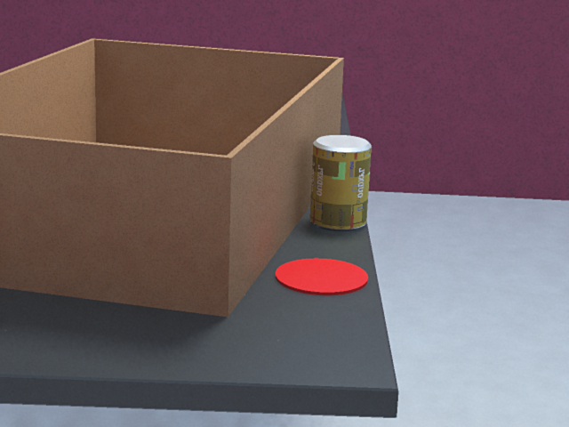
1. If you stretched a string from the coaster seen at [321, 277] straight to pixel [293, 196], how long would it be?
0.6 ft
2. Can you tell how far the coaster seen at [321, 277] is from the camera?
4.1 ft
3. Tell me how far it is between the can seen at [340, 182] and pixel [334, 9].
9.0 ft
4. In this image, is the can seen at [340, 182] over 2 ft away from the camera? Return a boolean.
true
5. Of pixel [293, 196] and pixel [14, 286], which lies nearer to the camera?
pixel [14, 286]
